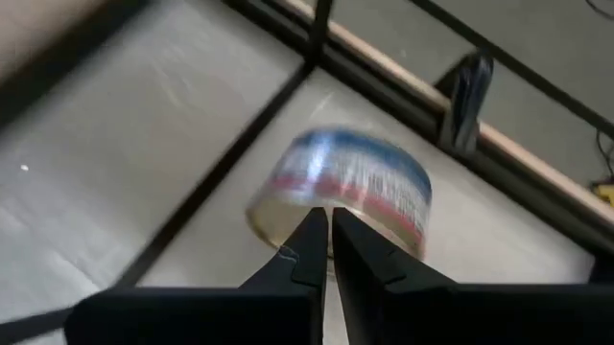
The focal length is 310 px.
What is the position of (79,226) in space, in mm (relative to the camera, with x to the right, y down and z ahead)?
(-135, 32, 184)

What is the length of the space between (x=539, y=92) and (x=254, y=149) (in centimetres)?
148.3

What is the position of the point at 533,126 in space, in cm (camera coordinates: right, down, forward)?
(89.5, -17.9, 122.2)

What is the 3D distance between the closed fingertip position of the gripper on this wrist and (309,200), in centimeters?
1.3

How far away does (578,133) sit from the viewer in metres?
1.240

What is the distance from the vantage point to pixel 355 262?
0.078 metres

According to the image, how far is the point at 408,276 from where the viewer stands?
6.2cm

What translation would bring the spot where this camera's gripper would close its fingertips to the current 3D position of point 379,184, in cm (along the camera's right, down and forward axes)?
(1.6, -1.4, 0.7)

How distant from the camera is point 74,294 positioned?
175mm

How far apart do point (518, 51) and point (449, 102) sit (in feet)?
4.587

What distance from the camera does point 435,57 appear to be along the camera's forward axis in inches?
50.15

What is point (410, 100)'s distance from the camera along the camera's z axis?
21.8 cm

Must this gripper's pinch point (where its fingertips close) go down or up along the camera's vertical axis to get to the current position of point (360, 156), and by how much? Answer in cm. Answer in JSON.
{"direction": "up", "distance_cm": 2.5}

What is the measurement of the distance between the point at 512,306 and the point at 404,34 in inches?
56.51

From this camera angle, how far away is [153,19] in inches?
8.94

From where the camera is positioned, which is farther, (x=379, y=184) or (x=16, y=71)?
(x=16, y=71)

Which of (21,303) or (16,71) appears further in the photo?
(16,71)

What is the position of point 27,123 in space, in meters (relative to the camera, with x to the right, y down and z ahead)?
(-0.177, -0.031, 0.197)

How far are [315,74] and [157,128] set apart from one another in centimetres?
11.5

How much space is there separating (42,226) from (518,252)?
302 millimetres

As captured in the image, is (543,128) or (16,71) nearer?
(16,71)

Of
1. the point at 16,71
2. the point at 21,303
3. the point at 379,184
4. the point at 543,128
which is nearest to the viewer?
the point at 379,184

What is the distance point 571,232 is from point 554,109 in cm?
136.3

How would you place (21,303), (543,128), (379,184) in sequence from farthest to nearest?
(543,128)
(21,303)
(379,184)

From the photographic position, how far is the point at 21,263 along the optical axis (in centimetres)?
17.6

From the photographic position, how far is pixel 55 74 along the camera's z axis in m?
0.207

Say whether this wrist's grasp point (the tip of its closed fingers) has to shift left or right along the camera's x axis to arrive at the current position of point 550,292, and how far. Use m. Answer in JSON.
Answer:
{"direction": "right", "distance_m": 0.018}
